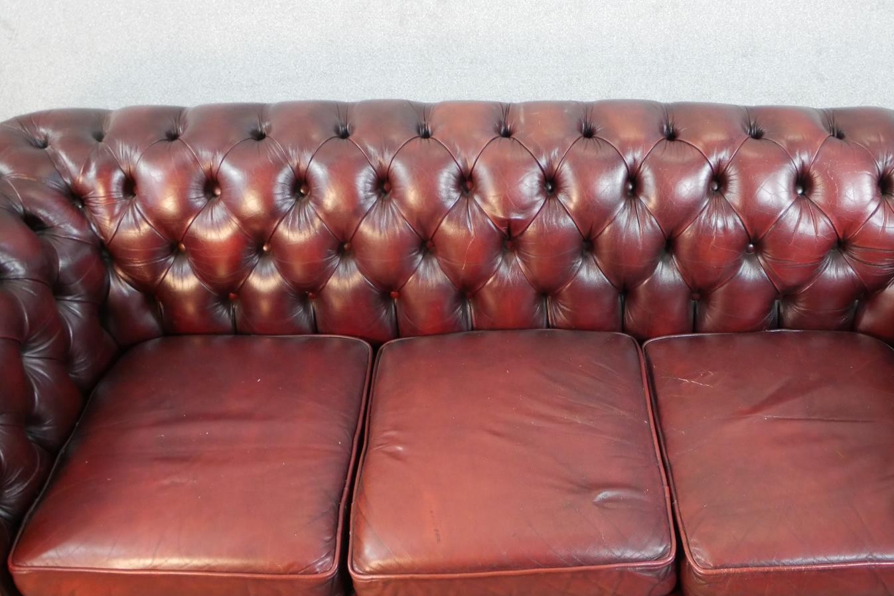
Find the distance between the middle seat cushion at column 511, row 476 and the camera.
approximately 1.57 metres

